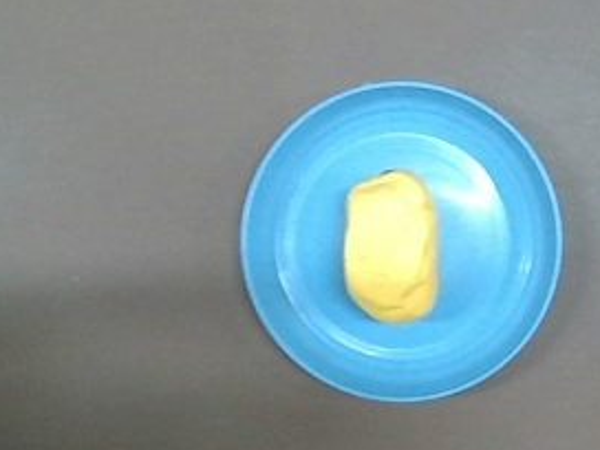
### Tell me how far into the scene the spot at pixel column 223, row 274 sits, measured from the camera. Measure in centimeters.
approximately 56.7 cm

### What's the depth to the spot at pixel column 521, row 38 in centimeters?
approximately 52.8 cm

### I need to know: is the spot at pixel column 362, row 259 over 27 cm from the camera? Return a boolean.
true

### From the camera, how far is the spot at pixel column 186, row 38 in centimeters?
approximately 56.7 cm

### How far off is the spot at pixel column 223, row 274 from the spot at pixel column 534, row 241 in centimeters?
approximately 20.1 cm

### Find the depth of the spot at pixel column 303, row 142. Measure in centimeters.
approximately 53.8 cm

